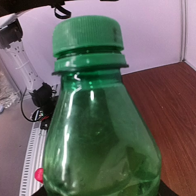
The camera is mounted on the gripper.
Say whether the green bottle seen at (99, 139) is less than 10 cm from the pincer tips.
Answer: yes
